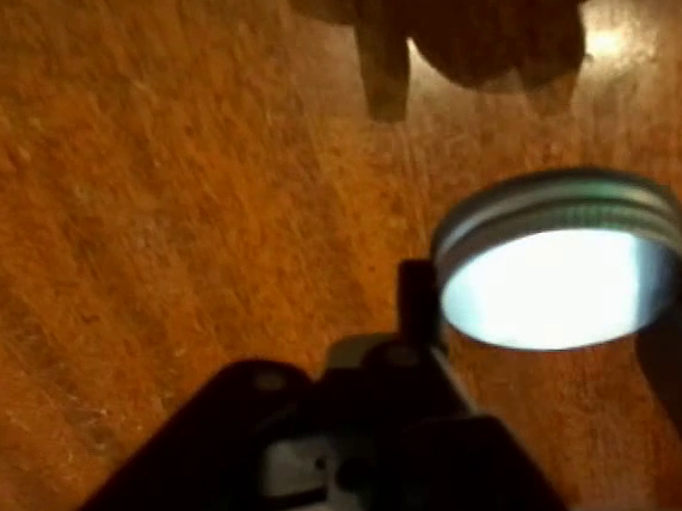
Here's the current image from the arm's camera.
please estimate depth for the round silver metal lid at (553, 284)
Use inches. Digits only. 5.7
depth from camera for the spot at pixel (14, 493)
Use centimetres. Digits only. 28.7
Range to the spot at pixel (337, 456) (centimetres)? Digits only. 11.9
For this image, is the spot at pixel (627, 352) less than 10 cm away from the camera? no
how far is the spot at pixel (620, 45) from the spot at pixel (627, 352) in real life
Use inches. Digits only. 3.8
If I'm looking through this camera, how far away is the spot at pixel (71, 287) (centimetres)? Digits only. 22.5
